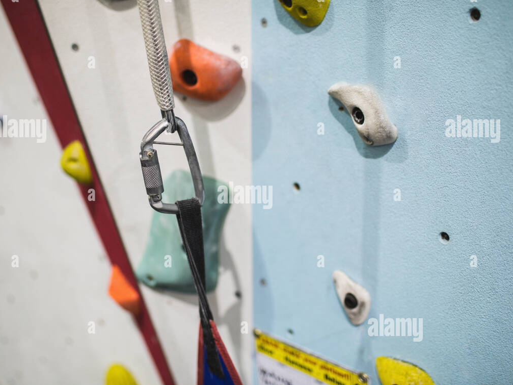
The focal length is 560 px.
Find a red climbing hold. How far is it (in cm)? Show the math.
Position in the image: (202, 72)
Edges: (169, 58), (235, 84)
Size in pixels = sqrt((235 - 169)**2 + (84 - 58)**2) = 71 px
Actual size ~ 9.5 cm
Depth = focal length * actual size / size in pixels = 560 * 9.5 / 71 = 74.9 cm
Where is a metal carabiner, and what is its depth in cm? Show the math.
Position in the image: (155, 165)
Edges: (164, 119), (169, 213)
Size in pixels = sqrt((169 - 164)**2 + (213 - 119)**2) = 94 px
Actual size ~ 11.6 cm
Depth = focal length * actual size / size in pixels = 560 * 11.6 / 94 = 69.1 cm
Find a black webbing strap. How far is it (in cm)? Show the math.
Position in the image: (198, 274)
Edges: (187, 200), (216, 375)
Size in pixels = sqrt((216 - 187)**2 + (375 - 200)**2) = 177 px
Actual size ~ 23.3 cm
Depth = focal length * actual size / size in pixels = 560 * 23.3 / 177 = 73.7 cm
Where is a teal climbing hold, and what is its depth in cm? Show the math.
Position in the image: (171, 244)
Edges: (164, 288), (204, 176)
Size in pixels = sqrt((204 - 164)**2 + (288 - 176)**2) = 119 px
Actual size ~ 19.3 cm
Depth = focal length * actual size / size in pixels = 560 * 19.3 / 119 = 90.8 cm
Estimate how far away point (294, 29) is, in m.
0.71
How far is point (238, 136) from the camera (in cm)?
80.5
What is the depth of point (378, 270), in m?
0.77
